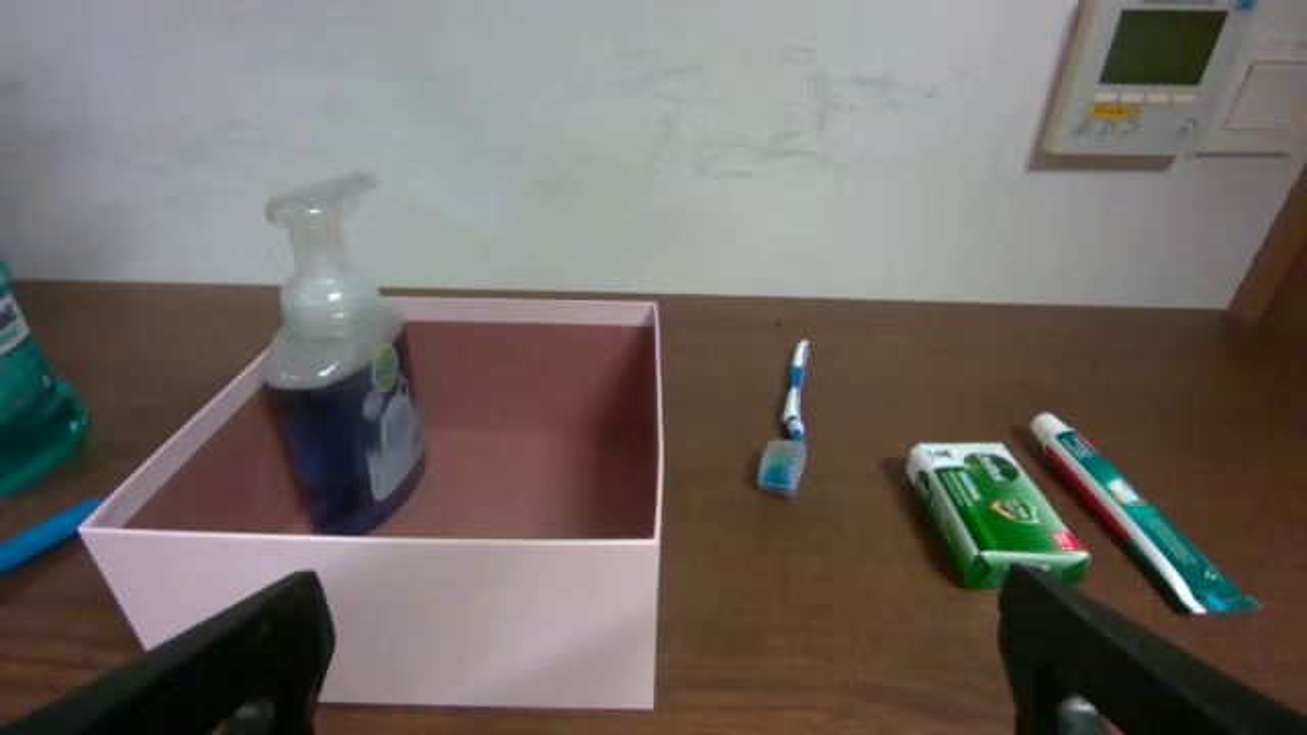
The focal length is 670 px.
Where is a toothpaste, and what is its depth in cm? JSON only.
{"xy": [1181, 570], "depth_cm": 31.6}
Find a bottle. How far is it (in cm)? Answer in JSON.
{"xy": [337, 368], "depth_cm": 29.7}
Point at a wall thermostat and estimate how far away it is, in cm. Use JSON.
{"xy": [1154, 50], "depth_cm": 50.6}
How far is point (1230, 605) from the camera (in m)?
0.303
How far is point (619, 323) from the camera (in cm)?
38.0
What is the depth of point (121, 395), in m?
0.453
